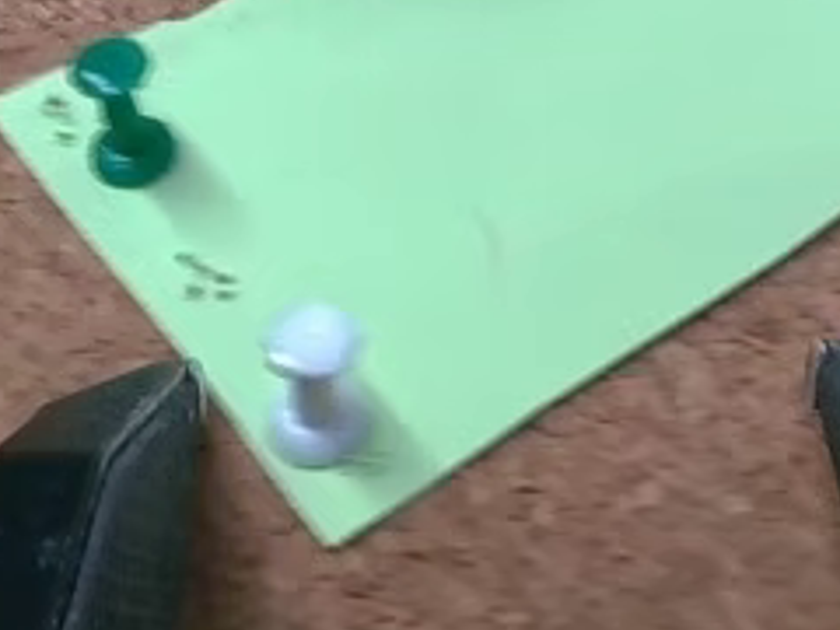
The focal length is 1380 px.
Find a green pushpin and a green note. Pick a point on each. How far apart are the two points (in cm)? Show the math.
Green pushpin: pixel (134, 148), depth: about 12.0 cm
Green note: pixel (516, 124), depth: about 12.6 cm
Gap across the image: about 3.4 cm
Depth gap = 12.6 - 12.0 = 0.6 cm
Distance = sqrt(gap across the image^2 + depth gap^2) = sqrt(3.4^2 + 0.6^2) = 3.5 cm
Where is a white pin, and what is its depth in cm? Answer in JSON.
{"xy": [320, 421], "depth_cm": 10.3}
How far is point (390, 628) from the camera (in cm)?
9.9
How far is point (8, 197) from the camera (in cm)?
12.0
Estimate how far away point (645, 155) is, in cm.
12.4
